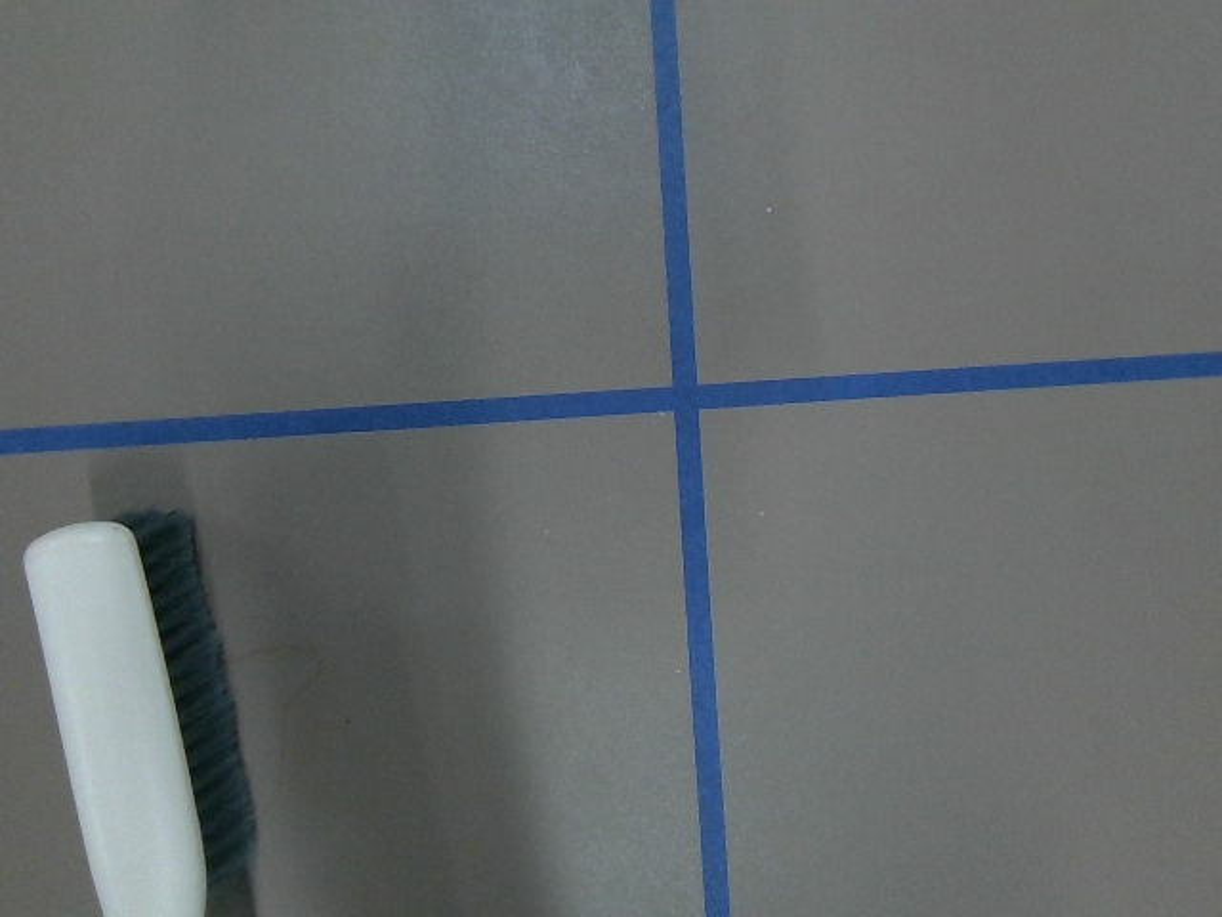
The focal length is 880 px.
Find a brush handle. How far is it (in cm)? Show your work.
Location: (111, 696)
Edge pixels: (61, 737), (174, 712)
Size in pixels = √((174 - 61)² + (737 - 712)²) = 116 px
True size ≈ 3.7 cm
Depth = focal length · true size / size in pixels = 880 · 3.7 / 116 = 28.1 cm
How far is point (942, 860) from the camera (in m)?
0.355
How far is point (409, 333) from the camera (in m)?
0.352
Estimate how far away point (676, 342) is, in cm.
35.4
